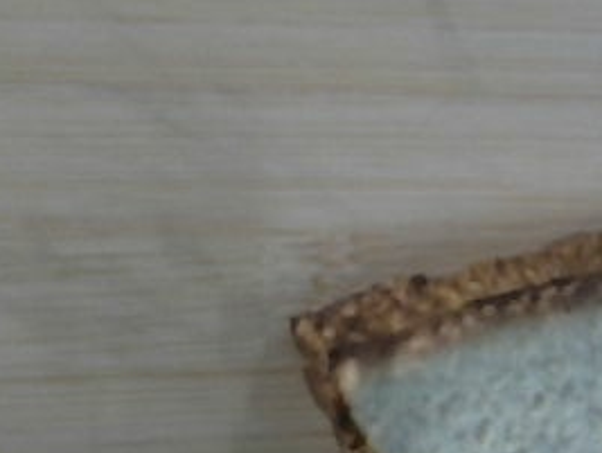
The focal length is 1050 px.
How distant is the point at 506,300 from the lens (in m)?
0.138

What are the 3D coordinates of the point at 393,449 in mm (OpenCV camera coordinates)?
(12, 29, 136)

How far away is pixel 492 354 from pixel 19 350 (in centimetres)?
6.3

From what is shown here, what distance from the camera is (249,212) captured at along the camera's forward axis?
14.2 centimetres

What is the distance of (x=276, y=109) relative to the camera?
139 mm

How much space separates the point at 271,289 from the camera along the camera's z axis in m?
0.144

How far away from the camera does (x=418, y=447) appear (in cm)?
13.7

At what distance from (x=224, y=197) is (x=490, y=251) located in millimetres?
38

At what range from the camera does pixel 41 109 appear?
0.446ft

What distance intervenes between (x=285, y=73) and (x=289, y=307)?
3.2 centimetres

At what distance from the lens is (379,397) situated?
13.4 cm

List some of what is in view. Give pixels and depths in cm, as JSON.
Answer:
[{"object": "wooden cutting board", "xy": [328, 61], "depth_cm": 13.9}]

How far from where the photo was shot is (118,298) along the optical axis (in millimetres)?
142

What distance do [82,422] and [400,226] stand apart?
0.168ft

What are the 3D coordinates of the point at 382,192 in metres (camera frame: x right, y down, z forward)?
(0.011, -0.005, 0.144)
